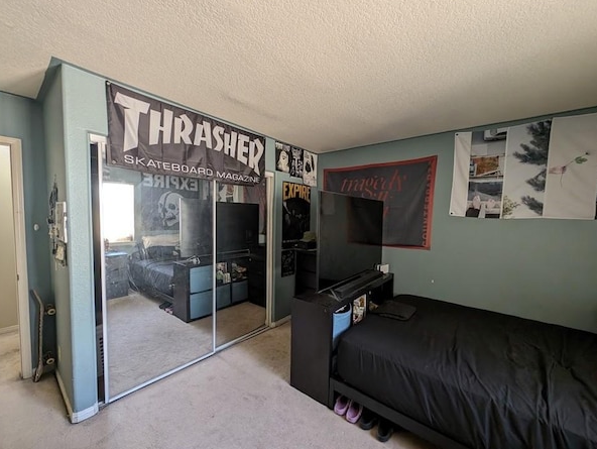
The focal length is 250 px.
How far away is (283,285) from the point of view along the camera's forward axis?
11.3 ft

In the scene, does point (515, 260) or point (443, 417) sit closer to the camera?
point (443, 417)

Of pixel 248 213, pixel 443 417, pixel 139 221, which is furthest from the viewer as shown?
pixel 248 213

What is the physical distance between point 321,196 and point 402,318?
1258 mm

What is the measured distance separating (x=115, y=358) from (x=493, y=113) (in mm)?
3991

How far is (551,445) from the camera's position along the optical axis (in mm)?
1071

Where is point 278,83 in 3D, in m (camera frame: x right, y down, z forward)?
(-0.14, -1.03, 1.86)

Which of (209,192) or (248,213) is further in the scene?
(248,213)

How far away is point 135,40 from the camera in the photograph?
1463 millimetres

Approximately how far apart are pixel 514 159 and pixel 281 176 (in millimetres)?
2496

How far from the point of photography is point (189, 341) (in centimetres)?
275

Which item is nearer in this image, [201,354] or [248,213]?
[201,354]

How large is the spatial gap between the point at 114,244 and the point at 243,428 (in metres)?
1.74

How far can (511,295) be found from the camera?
2.38 meters

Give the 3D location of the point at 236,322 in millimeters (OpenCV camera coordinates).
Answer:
(-815, 1302, 3309)

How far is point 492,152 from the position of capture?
248 centimetres

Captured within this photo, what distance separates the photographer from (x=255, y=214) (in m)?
3.34

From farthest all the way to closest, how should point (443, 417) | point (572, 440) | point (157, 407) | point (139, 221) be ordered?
point (139, 221) → point (157, 407) → point (443, 417) → point (572, 440)

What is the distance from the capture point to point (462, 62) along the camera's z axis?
1.54 m

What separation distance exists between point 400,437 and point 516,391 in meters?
0.83

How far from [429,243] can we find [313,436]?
2.23 m

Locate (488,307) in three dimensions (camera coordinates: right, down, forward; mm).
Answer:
(1976, 858, 2507)

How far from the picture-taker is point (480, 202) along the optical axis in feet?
8.35
